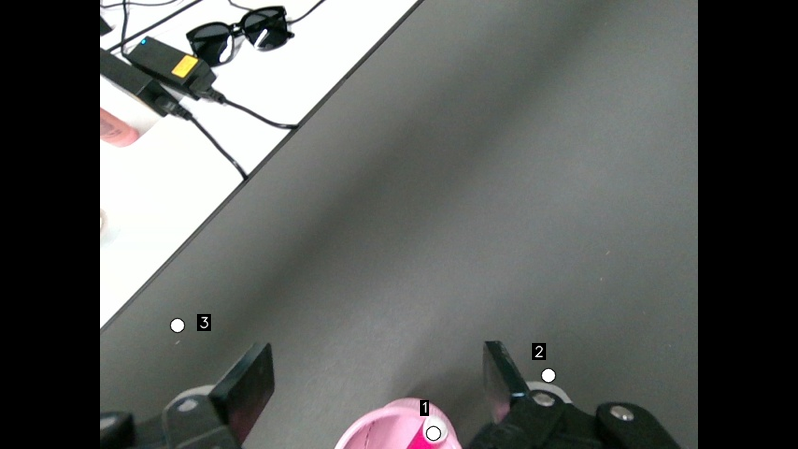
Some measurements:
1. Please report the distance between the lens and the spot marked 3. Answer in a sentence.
Looking through the camera, the spot marked 3 is about 360mm away.
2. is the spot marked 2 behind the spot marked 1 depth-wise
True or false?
true
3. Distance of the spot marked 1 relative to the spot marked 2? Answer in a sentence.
From the spot marked 2 to the spot marked 1 it is 149mm.
